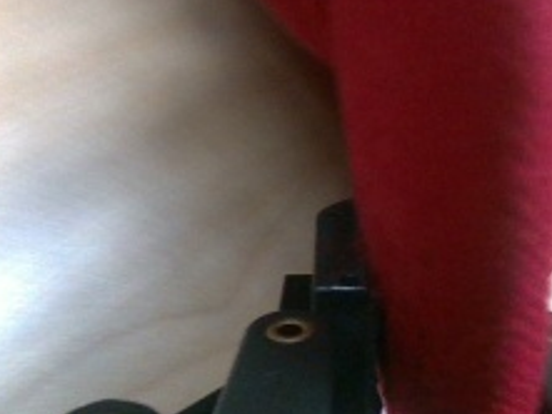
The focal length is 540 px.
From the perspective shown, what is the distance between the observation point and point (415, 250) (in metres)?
0.07

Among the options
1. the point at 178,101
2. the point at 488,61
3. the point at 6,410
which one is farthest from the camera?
the point at 178,101

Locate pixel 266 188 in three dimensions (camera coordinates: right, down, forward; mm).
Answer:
(-2, -5, 155)

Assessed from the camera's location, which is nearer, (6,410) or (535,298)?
(535,298)

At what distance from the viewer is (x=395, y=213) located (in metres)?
0.08

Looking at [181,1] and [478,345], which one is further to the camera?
[181,1]

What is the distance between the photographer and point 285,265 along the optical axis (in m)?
0.15

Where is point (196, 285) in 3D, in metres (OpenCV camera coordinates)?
(-0.020, 0.020, 0.140)

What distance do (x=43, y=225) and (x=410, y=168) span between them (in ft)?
0.33

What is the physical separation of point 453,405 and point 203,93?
0.12m

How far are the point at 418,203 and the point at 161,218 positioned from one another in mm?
88

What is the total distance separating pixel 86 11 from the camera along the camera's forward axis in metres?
0.17

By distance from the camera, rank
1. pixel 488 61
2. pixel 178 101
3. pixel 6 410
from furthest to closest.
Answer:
1. pixel 178 101
2. pixel 6 410
3. pixel 488 61

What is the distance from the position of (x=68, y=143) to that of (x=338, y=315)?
3.89 inches

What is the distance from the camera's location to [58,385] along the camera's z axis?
12.7cm

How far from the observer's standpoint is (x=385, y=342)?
0.08m

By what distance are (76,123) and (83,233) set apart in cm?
3.2

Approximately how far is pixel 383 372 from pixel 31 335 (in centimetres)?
8.6

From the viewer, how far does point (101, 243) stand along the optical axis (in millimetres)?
141

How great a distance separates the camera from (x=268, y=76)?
0.17 m

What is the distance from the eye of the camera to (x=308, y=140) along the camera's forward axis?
16.3 cm

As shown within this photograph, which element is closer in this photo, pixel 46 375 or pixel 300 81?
pixel 46 375

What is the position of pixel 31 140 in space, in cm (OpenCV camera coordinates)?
(-6.3, -1.7, 14.9)
